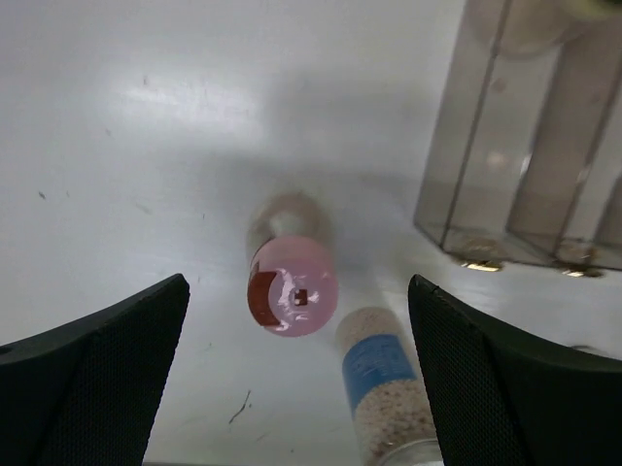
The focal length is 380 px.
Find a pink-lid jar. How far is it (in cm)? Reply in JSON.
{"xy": [293, 282], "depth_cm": 19.5}
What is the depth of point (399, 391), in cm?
22.6
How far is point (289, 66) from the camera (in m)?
0.26
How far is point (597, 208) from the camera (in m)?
0.31
